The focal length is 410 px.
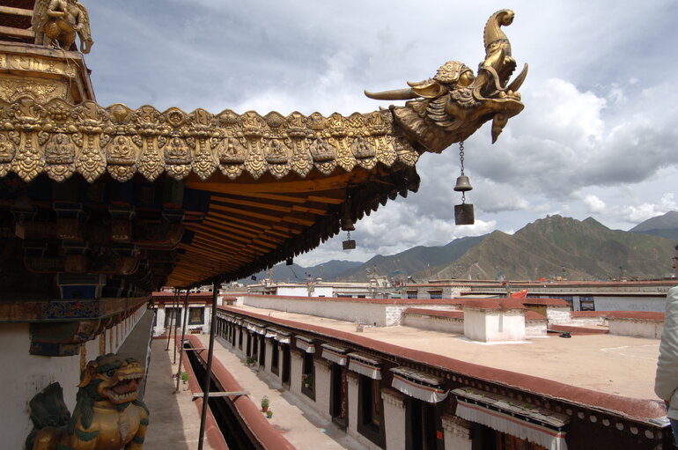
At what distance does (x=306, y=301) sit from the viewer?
27.8m

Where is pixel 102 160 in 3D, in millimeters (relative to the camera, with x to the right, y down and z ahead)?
(-1276, -347, 2229)

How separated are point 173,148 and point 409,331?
14.3 m

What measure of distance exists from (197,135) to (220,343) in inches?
1435

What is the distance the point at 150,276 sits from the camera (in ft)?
26.6

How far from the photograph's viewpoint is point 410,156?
2.50 metres

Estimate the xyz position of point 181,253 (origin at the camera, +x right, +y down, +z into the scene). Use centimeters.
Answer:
(-218, 39, 572)

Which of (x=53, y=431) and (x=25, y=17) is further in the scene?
(x=25, y=17)

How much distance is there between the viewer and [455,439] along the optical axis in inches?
330

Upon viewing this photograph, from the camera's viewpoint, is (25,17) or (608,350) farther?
(608,350)

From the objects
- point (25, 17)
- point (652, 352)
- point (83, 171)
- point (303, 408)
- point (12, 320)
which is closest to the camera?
point (83, 171)

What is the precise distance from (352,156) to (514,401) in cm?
576

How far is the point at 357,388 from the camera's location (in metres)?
12.8

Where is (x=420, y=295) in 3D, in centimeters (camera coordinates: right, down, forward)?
(795, 688, 4031)

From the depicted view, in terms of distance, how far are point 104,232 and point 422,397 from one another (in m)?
7.50

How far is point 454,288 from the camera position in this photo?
36469 millimetres

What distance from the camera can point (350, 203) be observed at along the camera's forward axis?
11.1ft

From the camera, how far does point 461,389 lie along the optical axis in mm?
7633

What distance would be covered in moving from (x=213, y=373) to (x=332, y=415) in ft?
20.5

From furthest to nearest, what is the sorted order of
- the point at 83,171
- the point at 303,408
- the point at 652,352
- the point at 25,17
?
the point at 303,408, the point at 652,352, the point at 25,17, the point at 83,171

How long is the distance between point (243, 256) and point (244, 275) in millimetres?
2088

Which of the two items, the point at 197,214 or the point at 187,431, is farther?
the point at 187,431

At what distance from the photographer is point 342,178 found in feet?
8.77
